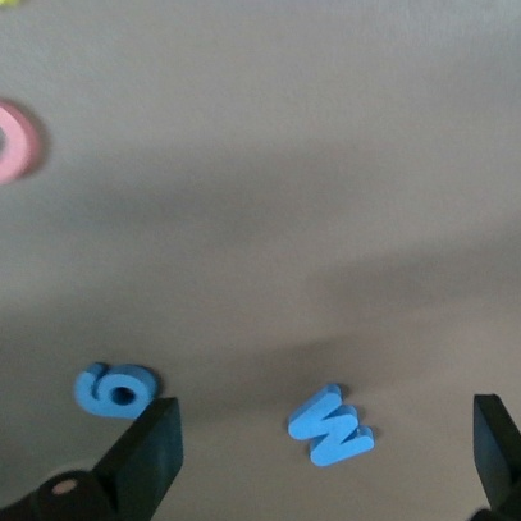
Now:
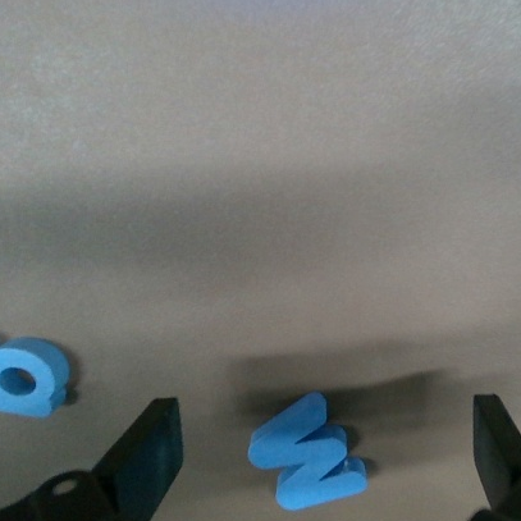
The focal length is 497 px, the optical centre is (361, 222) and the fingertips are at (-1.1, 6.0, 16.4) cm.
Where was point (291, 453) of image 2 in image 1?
[318, 427]
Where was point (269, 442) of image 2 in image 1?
[302, 421]
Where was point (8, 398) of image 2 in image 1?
[117, 408]
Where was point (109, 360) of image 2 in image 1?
[181, 373]
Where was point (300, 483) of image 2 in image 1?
[327, 447]
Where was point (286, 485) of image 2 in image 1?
[317, 450]
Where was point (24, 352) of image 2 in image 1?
[124, 375]
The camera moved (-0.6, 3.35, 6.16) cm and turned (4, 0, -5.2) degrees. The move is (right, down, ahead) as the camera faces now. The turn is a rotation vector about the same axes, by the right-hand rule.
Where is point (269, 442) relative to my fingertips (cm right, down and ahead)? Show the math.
Match in image 1: (302, 421)
Lens distortion: small
With the camera's turn undone = (302, 421) rotated by (-4, 0, 5.2) degrees = (280, 456)
Parallax in y = 456 - 442 = 14 px
Pixels from centre = 456 - 222 = 234 px
Depth = (focal length × move down - pixels from centre × move ahead) / parallax = (497 × 3.35 - 234 × 6.16) / 14 = (1664.95 - 1441.44) / 14 = 223.51 / 14 = 16.0 cm
Right of the camera = (x - centre x) × depth / focal length = (269 - 361) × 16.0 / 497 = -3.0 cm
Down from the camera = (y - centre y) × depth / focal length = (442 - 222) × 16.0 / 497 = 7.1 cm
From the fingertips = (right, down, depth) - fingertips = (-3.0, 7.1, 16.0) - (-1.1, 6.0, 16.4) = (-1.9, 1.1, -0.4) cm
If I closed now, would that point be between the fingertips? yes
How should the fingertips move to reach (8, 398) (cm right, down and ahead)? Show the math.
Match in image 1: (117, 408)
Lens distortion: small
With the camera's turn undone = (117, 408) rotated by (-4, 0, 5.2) degrees = (92, 425)
Parallax in x = 92 - 8 = 84 px
Pixels from centre = 92 - 361 = -269 px
Depth = (focal length × move right - pixels from centre × move ahead) / parallax = (497 × (-0.6) - (-269) × 6.16) / 84 = (-298.2 - (-1657.04)) / 84 = 1358.84 / 84 = 16.2 cm
Right of the camera ≈ -11.7 cm
Down from the camera ≈ 5.8 cm
From the fingertips = (right, down, depth) - fingertips = (-11.7, 5.8, 16.2) - (-1.1, 6.0, 16.4) = (-10.6, -0.2, -0.2) cm
If I closed now, would that point be between the fingertips? no
